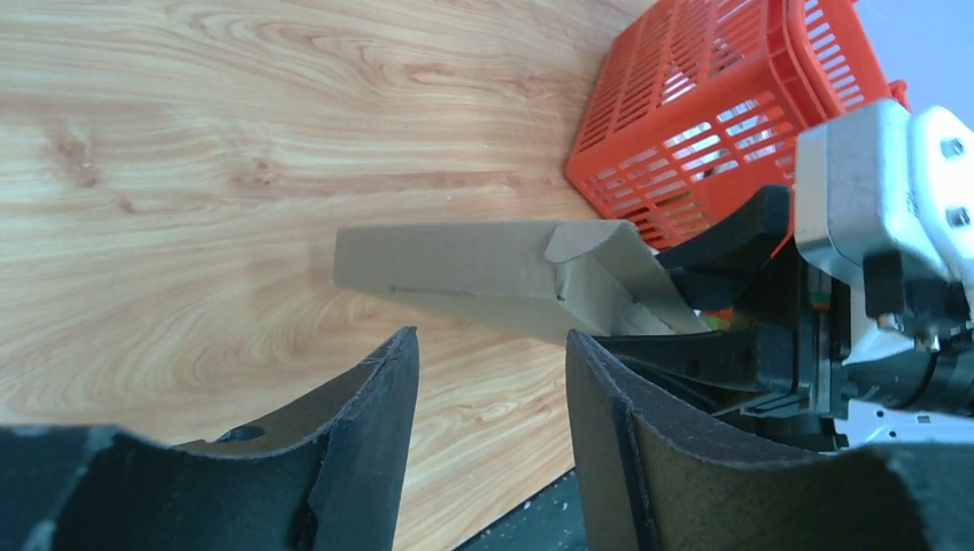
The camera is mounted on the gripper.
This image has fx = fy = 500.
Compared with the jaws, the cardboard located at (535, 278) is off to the right.
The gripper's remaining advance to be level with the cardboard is 4.5 cm.
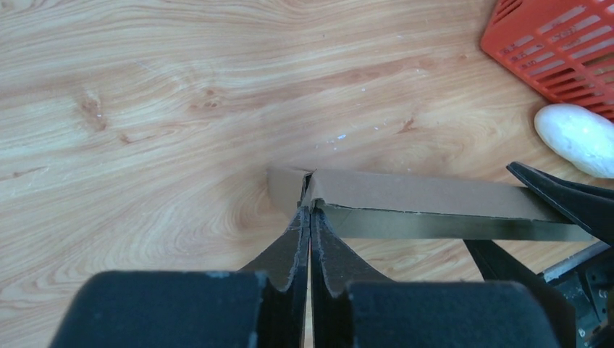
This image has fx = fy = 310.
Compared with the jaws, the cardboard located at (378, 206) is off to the right.
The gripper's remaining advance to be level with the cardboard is 1.3 cm.
